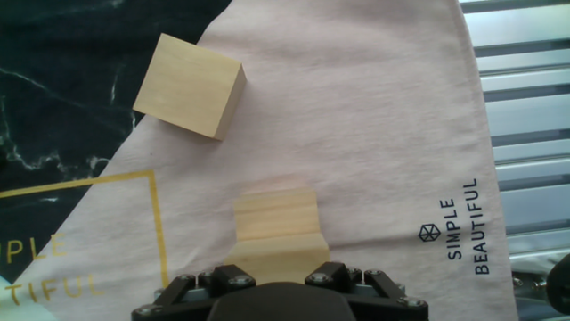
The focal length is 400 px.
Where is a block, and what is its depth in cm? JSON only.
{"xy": [194, 80], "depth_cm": 28.7}
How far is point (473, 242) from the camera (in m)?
0.346
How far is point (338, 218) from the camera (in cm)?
34.7
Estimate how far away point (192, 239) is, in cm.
34.2
